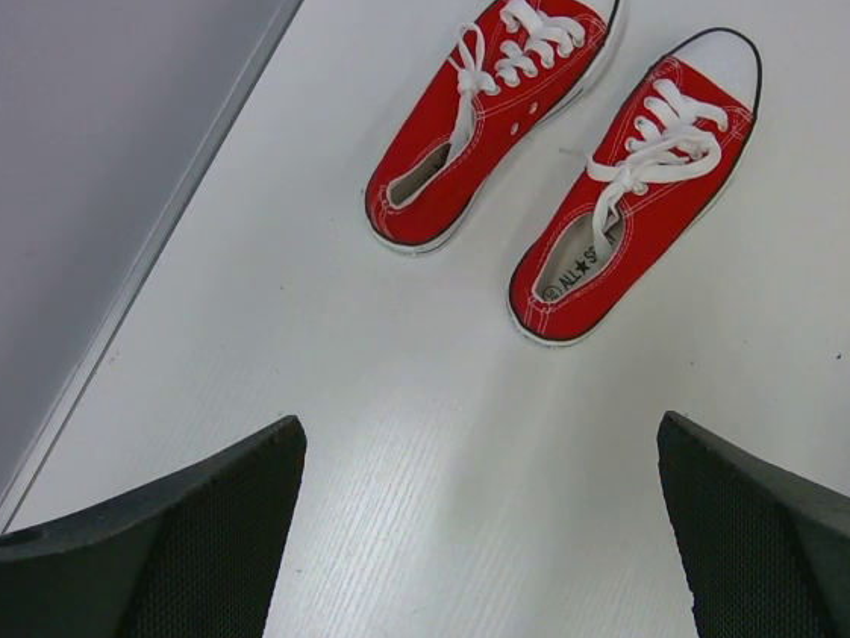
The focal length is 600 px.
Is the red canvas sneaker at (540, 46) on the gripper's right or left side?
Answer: Right
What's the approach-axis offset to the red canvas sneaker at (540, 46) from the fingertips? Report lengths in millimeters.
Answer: Around 300 mm
